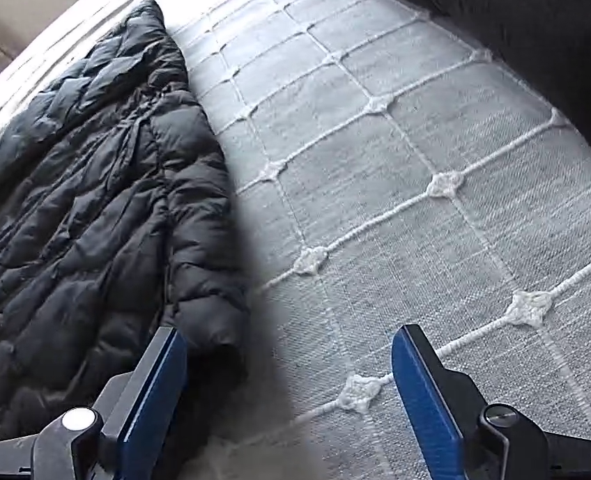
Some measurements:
Any white bedspread in view? Yes or no?

Yes.

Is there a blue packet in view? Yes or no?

No.

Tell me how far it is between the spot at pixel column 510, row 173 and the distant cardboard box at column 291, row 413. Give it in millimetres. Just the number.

Not visible.

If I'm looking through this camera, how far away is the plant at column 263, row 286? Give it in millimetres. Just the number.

Plant not found.

From the camera's point of view, which is nearer: the spot at pixel column 428, row 383 or the spot at pixel column 570, row 194?

spot at pixel column 428, row 383

